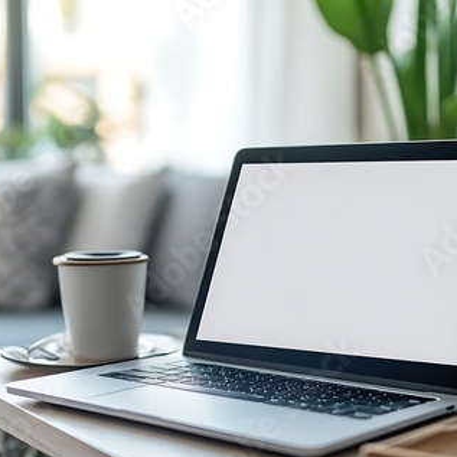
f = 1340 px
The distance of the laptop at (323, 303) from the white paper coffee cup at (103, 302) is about 8 inches.
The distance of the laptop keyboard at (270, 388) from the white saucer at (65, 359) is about 9 inches.
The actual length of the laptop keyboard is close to 10 inches.
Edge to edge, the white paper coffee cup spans 3 inches.
